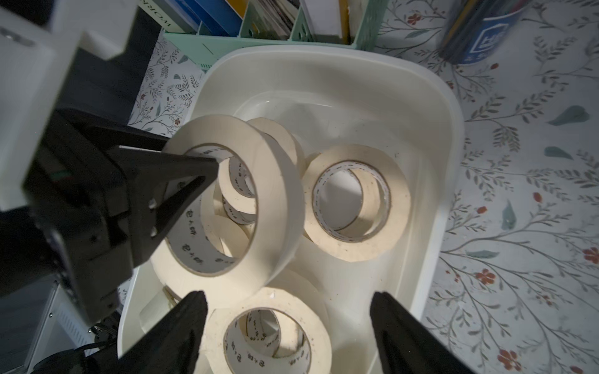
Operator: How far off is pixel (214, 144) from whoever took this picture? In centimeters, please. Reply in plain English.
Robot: The distance between the lens and pixel (214, 144) is 14.0 cm.
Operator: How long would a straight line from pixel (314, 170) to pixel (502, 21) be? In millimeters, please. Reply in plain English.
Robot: In the real scene, pixel (314, 170) and pixel (502, 21) are separated by 230 mm, point to point.
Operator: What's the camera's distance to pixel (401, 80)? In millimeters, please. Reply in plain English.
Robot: The z-distance from the camera to pixel (401, 80) is 226 mm.
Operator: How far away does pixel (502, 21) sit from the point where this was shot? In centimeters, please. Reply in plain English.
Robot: In camera coordinates, pixel (502, 21) has a depth of 20.8 cm.
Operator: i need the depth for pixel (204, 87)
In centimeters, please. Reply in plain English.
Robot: Along the camera's viewing axis, pixel (204, 87) is 31.8 cm out.
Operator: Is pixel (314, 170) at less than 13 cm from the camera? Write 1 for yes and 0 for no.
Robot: 0
